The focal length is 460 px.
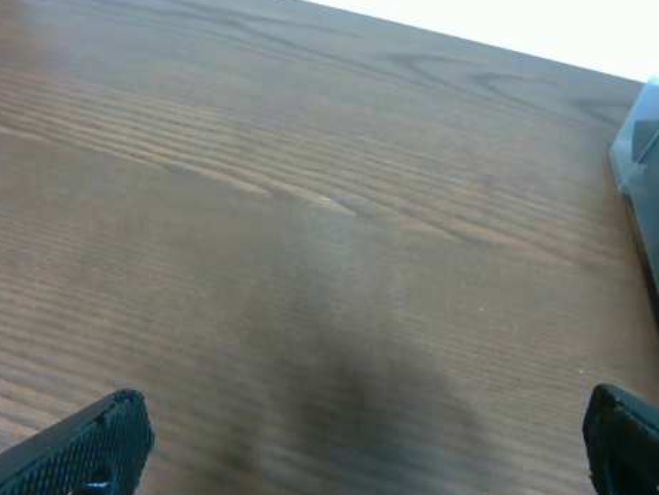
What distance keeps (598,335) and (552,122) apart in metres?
0.251

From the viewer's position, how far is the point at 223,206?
308 millimetres

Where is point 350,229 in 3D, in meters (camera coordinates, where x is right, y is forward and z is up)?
(0.015, 0.309, 0.012)

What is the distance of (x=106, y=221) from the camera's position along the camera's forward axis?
0.287 meters

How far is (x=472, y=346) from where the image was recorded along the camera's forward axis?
260mm

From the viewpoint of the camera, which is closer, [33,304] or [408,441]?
[408,441]

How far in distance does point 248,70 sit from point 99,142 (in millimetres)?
158

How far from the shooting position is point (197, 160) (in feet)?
1.101

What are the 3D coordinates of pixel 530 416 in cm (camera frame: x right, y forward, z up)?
(10.6, 23.6, -8.9)

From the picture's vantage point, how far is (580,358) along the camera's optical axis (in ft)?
0.865

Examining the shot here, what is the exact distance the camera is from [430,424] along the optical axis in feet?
0.743

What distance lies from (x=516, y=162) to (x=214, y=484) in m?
0.333

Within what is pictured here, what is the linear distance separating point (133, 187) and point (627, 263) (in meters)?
0.350

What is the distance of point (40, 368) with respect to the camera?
0.223 m

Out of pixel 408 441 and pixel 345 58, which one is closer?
pixel 408 441

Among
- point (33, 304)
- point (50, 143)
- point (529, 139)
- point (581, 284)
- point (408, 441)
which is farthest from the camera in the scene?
point (529, 139)

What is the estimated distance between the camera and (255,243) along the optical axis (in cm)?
29.1

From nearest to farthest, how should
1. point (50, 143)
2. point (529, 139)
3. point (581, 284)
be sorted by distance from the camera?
point (581, 284)
point (50, 143)
point (529, 139)

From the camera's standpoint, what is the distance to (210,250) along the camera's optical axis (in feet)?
0.926

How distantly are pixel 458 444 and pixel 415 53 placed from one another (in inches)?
16.61

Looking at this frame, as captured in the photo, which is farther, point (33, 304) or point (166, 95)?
point (166, 95)

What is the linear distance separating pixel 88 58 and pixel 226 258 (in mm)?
258

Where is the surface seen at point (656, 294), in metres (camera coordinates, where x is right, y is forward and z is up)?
(0.229, 0.306, -0.033)
